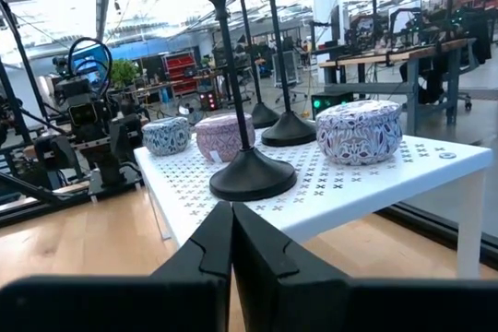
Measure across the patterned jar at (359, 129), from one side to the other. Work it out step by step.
Actual span ≈ 5.0 cm
Edge pixels: (359, 101), (359, 164)
Span in pixels = 164 − 101 = 63 px
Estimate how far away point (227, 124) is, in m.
0.290
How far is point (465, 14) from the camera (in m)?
3.033
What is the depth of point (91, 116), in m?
0.555
